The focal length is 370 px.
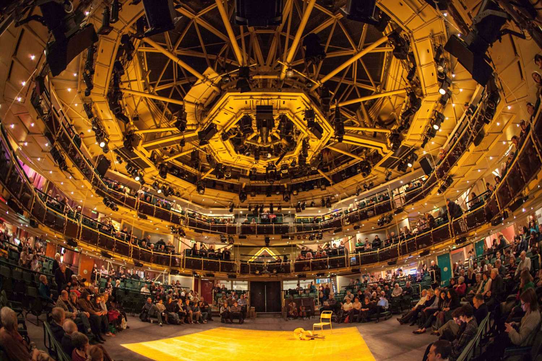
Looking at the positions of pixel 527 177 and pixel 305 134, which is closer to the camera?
pixel 527 177

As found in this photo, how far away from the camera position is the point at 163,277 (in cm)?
2769

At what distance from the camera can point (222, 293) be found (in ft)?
78.8

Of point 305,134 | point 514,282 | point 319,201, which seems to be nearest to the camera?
point 514,282

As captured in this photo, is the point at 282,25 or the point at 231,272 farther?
the point at 231,272

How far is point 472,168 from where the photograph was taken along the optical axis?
65.5 feet

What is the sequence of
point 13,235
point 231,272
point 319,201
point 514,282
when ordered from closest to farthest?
point 514,282, point 13,235, point 231,272, point 319,201

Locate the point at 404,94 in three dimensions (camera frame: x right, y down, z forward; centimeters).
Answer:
(752, -485, 2095)

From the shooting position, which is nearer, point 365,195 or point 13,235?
point 13,235

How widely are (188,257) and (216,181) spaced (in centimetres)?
749

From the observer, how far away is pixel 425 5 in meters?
12.5

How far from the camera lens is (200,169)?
94.1 feet

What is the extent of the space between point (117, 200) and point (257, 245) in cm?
1305

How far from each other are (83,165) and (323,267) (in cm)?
1669

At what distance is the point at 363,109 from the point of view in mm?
23266

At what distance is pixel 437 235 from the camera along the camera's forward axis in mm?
20250

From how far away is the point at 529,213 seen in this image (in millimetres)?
14852

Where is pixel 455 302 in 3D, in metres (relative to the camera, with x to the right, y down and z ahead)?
(5.06, 3.34, 10.17)

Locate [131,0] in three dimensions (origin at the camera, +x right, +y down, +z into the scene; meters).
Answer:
(-4.66, -6.03, 12.39)

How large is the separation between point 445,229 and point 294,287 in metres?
14.3

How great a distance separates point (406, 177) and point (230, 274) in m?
14.9

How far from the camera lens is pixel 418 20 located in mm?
13305

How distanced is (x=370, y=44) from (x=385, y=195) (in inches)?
527
